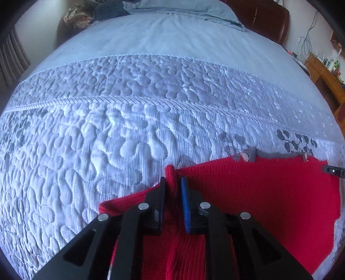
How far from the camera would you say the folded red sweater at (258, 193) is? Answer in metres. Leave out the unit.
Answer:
0.125
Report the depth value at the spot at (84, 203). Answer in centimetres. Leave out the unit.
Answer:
10.4
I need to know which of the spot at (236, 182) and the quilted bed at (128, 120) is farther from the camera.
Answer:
quilted bed at (128, 120)
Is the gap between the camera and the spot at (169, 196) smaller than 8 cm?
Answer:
No.
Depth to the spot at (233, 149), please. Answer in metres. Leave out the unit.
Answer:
0.161
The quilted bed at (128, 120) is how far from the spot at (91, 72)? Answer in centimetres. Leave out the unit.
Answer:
16.3
